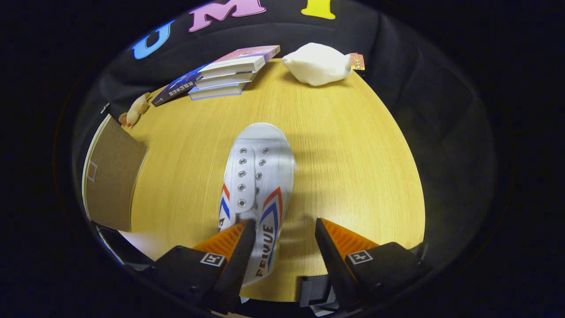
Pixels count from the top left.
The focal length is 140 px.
Would you say the surface at 371,216 sits under 7.6 cm away from the camera? (yes/no)
No.

Of the surface at 375,194 and the white canvas shoe at 258,176, which sits deeper in the scene? Answer in a sentence.
Of the surface at 375,194 and the white canvas shoe at 258,176, the one with the larger depth is the surface at 375,194.

Depth comparison between the surface at 378,198 and the wooden table at 344,145: which is farther? Answer in a sentence.
Between the surface at 378,198 and the wooden table at 344,145, the greater distance from the camera belongs to the wooden table at 344,145.

What's the depth to the surface at 301,193? No need to be exact. Answer in a sentence.
Looking through the camera, the surface at 301,193 is about 19 cm away.

How far are the surface at 301,193 and the wooden table at 344,145 from each other? No need to be exact. Answer in a sentence.
The straight-line distance between the surface at 301,193 and the wooden table at 344,145 is 11 cm.

